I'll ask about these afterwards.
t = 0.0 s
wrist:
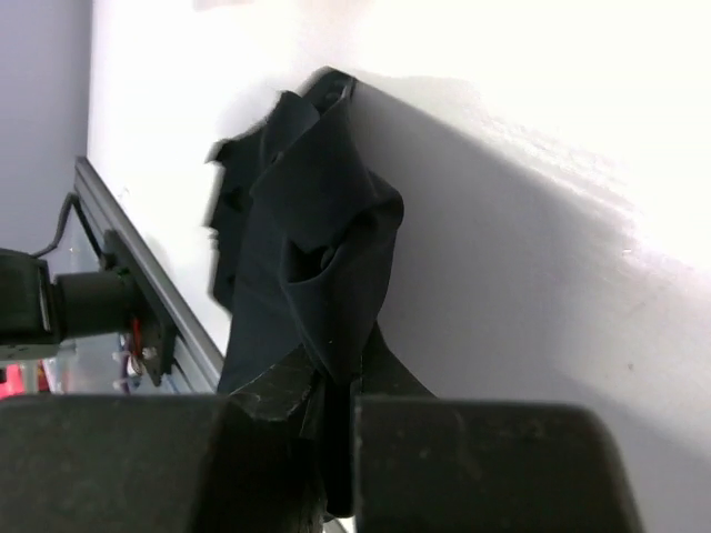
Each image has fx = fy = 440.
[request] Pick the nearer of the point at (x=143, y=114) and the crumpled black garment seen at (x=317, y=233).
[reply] crumpled black garment seen at (x=317, y=233)
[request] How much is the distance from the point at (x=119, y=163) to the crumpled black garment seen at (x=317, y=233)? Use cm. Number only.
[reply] 47.0
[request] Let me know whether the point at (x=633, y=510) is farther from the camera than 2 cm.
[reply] yes
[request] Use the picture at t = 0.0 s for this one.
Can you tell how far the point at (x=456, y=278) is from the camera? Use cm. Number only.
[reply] 16.4
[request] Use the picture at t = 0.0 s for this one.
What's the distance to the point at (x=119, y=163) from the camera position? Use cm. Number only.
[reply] 47.2
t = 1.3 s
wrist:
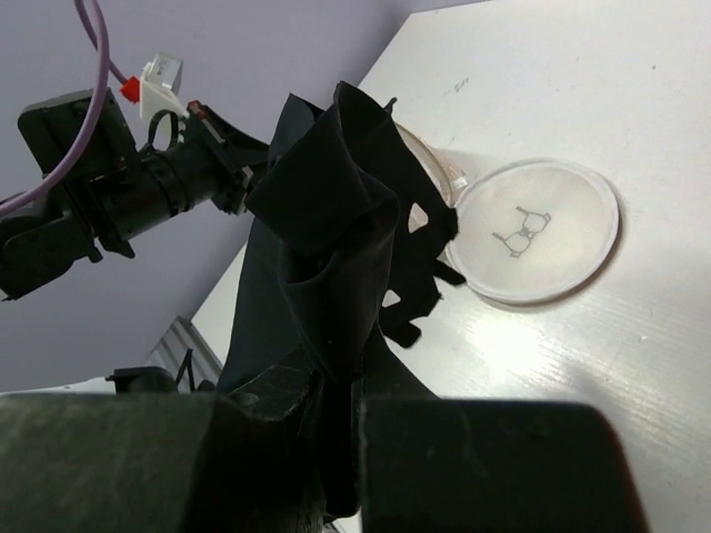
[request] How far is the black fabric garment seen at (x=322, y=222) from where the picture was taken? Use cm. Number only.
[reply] 9.2
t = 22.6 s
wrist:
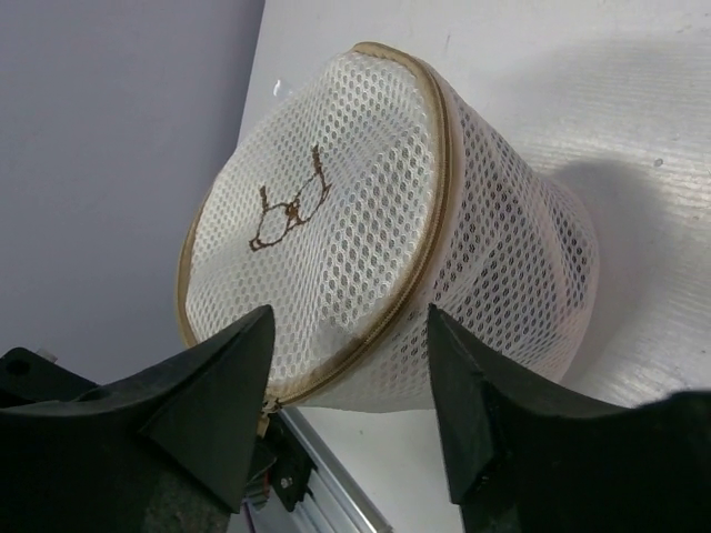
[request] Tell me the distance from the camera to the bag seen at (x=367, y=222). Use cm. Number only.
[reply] 14.9
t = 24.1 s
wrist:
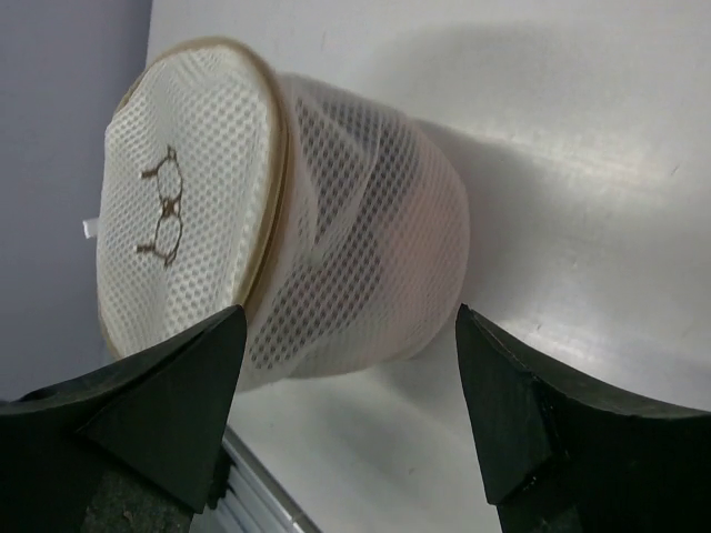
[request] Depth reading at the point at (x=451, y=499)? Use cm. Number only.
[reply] 27.3
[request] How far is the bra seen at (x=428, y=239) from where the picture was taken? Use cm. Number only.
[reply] 22.4
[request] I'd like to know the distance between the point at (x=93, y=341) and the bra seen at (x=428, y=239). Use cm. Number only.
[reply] 68.6
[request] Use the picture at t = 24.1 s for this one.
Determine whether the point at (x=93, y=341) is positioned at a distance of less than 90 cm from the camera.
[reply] yes
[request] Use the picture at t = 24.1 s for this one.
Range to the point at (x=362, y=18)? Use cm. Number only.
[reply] 31.6
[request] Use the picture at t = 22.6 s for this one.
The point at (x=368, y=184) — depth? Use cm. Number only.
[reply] 15.2
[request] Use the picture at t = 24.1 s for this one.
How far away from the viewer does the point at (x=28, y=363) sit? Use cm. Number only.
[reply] 64.7
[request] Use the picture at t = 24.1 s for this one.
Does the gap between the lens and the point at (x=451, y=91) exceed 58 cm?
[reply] no
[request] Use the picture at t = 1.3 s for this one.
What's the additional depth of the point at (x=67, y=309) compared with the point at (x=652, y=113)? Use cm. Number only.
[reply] 25.2
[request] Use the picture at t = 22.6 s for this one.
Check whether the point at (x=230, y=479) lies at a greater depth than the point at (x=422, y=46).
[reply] no
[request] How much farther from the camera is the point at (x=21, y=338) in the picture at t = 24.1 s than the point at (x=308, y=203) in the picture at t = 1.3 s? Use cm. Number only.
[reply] 53.8
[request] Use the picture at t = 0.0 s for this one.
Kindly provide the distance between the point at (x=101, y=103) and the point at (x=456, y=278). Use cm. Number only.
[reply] 52.4
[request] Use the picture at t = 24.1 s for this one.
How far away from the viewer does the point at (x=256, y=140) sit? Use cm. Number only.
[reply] 15.5
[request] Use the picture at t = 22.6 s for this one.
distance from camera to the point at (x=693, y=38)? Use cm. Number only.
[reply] 21.4
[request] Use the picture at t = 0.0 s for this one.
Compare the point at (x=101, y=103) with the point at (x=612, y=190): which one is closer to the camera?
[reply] point at (x=612, y=190)
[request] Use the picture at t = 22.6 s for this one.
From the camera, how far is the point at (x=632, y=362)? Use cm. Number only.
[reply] 22.7
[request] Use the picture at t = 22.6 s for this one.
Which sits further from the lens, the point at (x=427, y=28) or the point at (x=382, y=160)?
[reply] point at (x=427, y=28)
